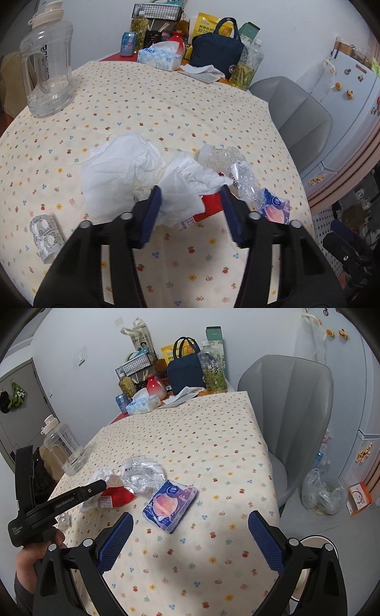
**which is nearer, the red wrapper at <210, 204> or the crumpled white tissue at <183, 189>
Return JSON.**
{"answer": "crumpled white tissue"}

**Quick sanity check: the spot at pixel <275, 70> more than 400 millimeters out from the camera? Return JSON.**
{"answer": true}

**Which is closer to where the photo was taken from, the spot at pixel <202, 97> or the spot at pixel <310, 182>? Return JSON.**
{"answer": "spot at pixel <202, 97>"}

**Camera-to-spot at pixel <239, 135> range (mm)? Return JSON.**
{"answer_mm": 291}

